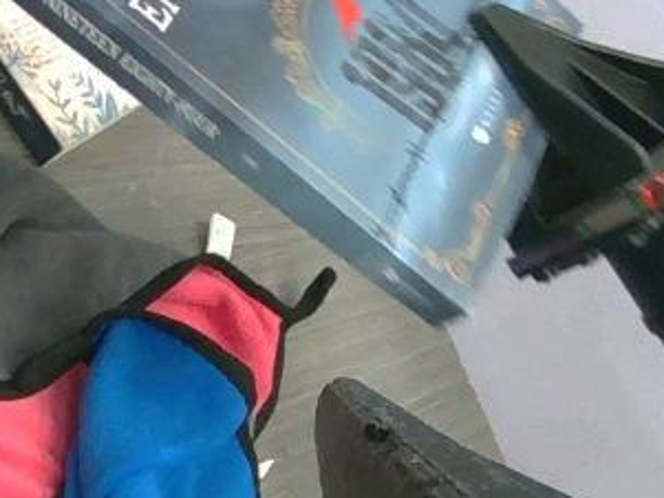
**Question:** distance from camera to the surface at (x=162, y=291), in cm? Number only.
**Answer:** 50.5

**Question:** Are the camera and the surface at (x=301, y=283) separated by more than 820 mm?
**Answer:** No

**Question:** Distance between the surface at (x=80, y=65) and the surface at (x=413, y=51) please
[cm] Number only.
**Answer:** 24.3

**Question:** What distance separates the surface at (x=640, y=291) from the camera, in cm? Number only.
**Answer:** 39.9

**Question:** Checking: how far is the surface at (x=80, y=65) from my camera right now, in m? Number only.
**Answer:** 0.522

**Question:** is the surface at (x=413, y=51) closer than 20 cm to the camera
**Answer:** No

